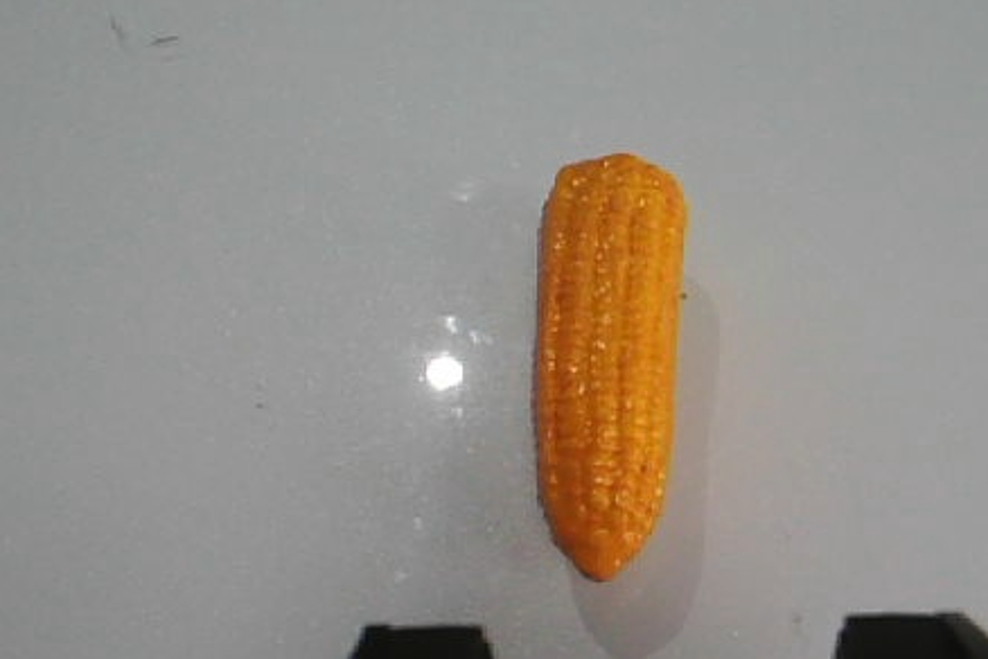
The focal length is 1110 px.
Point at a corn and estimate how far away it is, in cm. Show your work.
Pixel: (614, 217)
Opposite edges: (591, 576), (618, 155)
Apparent size = √((618 − 591)² + (576 − 155)²) = 422 px
Physical size ≈ 13.2 cm
Distance from the camera = focal length × physical size / apparent size = 1110 × 13.2 / 422 = 34.7 cm
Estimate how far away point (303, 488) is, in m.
0.341
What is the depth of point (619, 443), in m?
0.308
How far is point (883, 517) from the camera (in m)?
0.333
